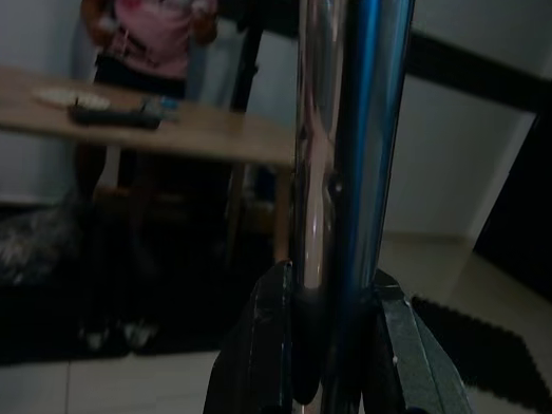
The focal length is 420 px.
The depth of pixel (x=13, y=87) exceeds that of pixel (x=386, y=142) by 0.961 m.
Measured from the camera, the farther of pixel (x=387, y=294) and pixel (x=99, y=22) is pixel (x=99, y=22).
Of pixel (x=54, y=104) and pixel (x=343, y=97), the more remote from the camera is pixel (x=54, y=104).
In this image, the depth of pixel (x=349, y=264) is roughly 0.078 m.
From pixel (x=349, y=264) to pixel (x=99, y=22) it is 1.563 m.
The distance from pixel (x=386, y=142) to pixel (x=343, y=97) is 0.011 m.
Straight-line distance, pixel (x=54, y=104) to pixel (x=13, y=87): 0.138 m.
